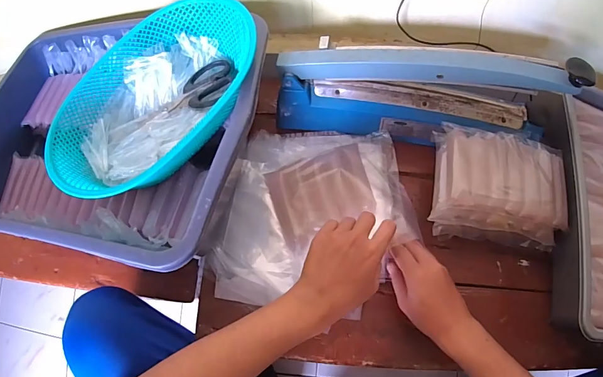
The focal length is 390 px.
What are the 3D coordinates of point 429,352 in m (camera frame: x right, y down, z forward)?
(0.172, 0.215, 0.459)

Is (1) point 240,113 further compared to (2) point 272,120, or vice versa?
(2) point 272,120

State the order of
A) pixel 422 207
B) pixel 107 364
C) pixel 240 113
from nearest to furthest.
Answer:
pixel 107 364 < pixel 240 113 < pixel 422 207

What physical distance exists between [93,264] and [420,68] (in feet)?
1.747

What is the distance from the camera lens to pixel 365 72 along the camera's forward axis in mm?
489

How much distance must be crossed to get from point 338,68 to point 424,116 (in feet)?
0.459

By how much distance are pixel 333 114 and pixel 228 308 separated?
304 millimetres

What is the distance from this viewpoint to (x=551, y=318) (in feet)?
1.468

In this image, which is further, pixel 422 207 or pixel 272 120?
pixel 272 120

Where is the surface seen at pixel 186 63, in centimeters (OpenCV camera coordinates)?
(-16.6, -18.8, 52.9)

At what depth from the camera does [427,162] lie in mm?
562

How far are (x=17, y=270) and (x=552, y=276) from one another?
34.66 inches

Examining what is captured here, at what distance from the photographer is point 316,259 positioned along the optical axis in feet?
1.319

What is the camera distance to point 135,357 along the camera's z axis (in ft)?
1.120

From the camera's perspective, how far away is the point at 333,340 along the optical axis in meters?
0.469

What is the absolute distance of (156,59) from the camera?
503mm

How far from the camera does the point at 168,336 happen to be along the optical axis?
0.370m

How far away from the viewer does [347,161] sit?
53.8 cm

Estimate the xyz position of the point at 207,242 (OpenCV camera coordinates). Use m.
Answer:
(-0.131, 0.072, 0.519)

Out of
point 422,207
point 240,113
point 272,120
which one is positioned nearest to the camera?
point 240,113

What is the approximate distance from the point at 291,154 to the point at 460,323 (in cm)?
32.8

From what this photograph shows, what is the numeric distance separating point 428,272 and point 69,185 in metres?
0.434

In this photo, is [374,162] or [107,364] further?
[374,162]
